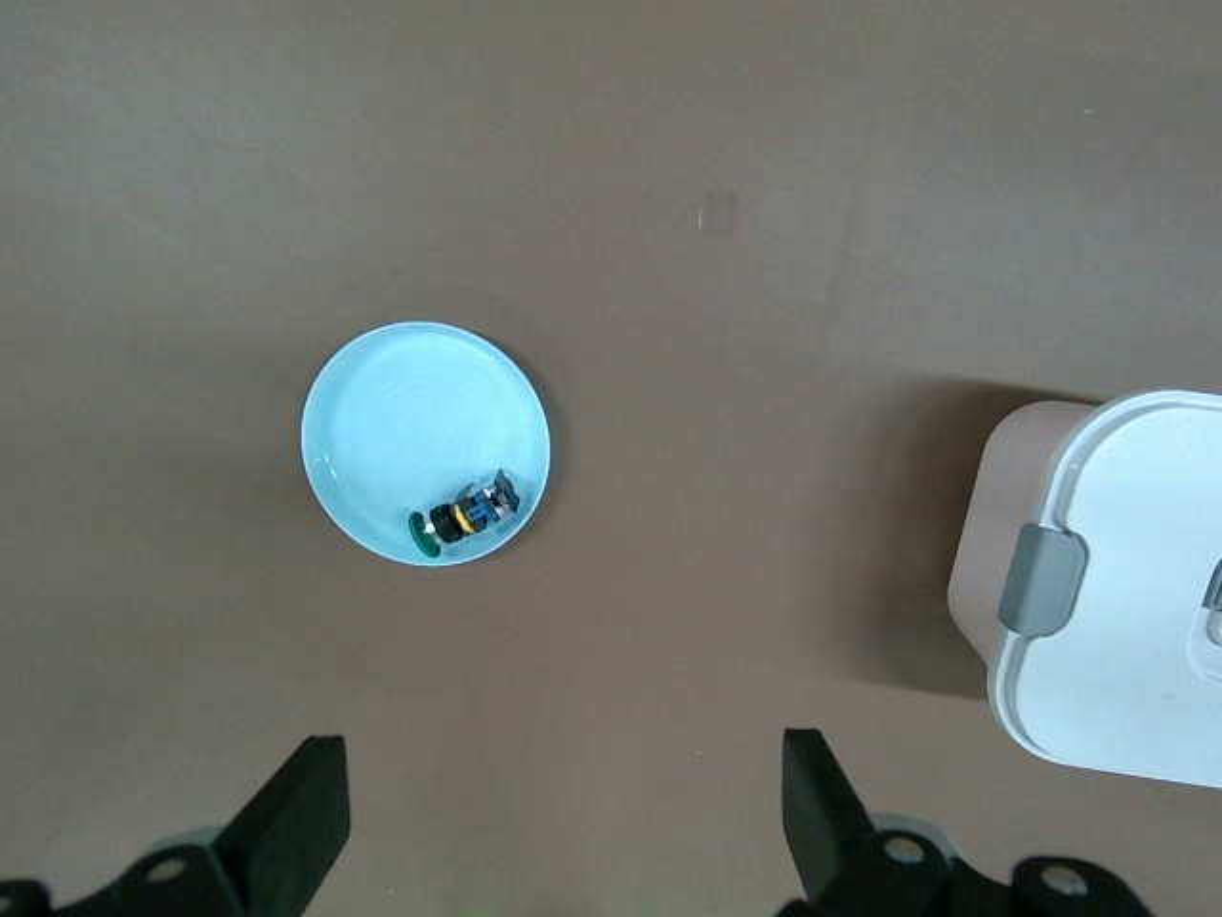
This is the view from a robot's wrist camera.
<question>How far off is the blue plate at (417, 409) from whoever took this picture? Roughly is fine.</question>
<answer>0.56 m</answer>
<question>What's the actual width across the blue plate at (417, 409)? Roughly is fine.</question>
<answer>0.18 m</answer>
